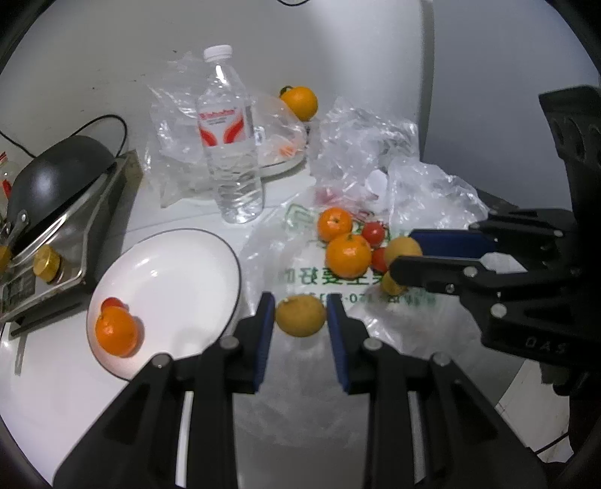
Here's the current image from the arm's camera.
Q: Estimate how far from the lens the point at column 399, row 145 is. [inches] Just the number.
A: 10.2
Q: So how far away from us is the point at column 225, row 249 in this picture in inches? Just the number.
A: 8.6
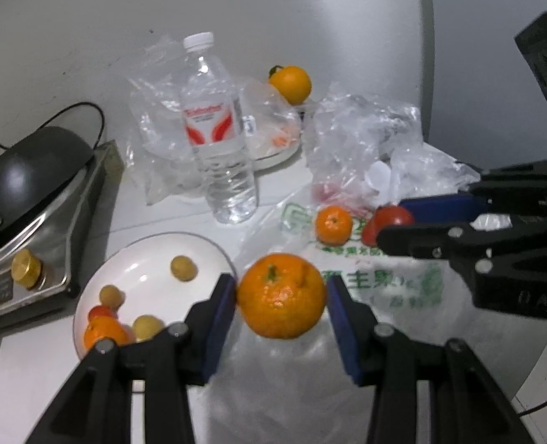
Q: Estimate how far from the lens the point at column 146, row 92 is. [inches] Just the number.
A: 10.8
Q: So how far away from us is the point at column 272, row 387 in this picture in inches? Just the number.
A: 6.3
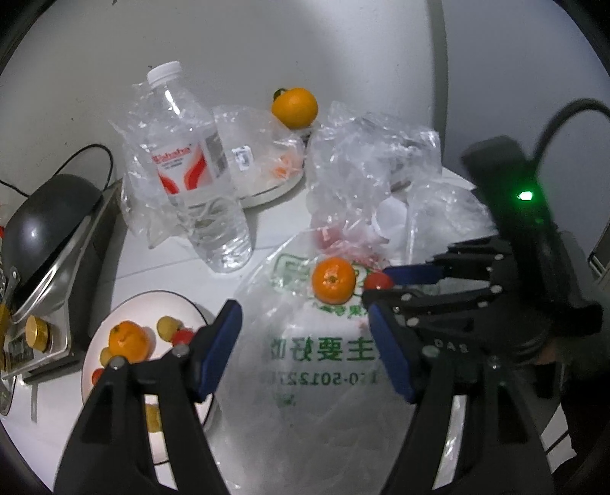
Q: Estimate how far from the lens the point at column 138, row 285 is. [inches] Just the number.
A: 10.3
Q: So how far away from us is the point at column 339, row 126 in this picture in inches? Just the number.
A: 8.0
